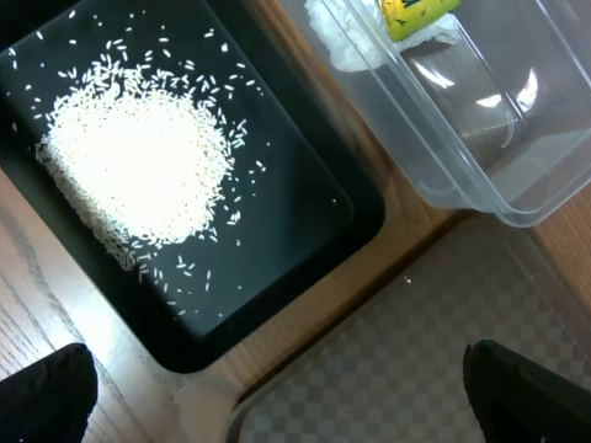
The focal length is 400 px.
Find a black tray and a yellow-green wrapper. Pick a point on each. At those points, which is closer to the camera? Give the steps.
Black tray: at (314, 211), depth ≈ 30.8 cm
Yellow-green wrapper: at (410, 17), depth ≈ 27.4 cm
Comparison: 27.4 < 30.8
Closer to the camera: yellow-green wrapper
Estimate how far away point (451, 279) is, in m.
0.323
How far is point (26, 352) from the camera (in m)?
0.282
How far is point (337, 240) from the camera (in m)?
0.309
